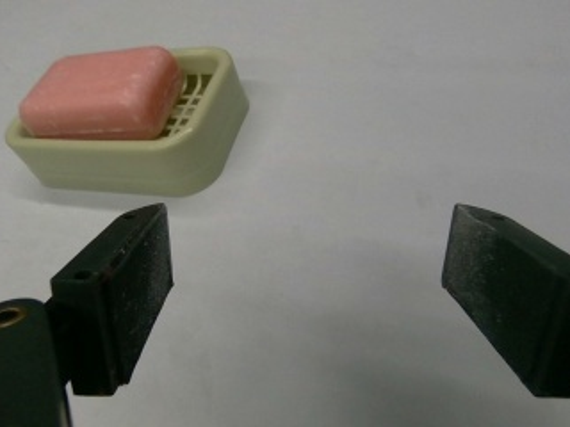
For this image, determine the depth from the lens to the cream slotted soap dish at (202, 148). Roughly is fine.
19 cm
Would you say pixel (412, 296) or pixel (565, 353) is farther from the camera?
pixel (412, 296)
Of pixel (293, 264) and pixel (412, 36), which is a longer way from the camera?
pixel (412, 36)
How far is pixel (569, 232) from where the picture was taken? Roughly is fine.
15 cm
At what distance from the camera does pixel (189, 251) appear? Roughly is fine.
18 cm
